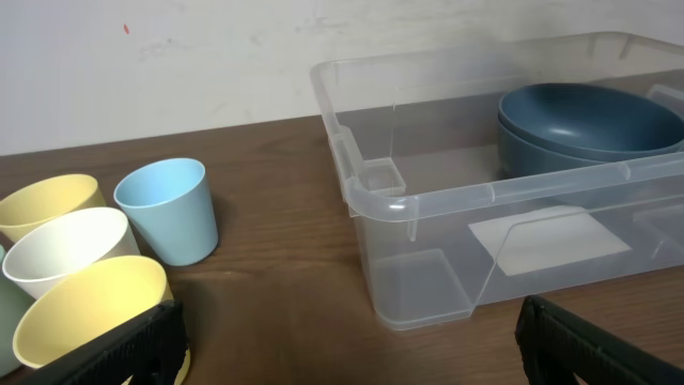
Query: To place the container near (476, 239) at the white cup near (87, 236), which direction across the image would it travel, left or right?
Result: left
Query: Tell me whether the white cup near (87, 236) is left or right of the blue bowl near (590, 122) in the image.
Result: left
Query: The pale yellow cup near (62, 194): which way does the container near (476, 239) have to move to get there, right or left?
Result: left
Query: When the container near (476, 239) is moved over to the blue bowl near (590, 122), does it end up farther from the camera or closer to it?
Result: farther
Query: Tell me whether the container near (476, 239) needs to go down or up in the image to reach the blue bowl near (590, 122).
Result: up
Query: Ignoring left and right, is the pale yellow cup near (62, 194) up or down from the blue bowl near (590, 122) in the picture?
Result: down
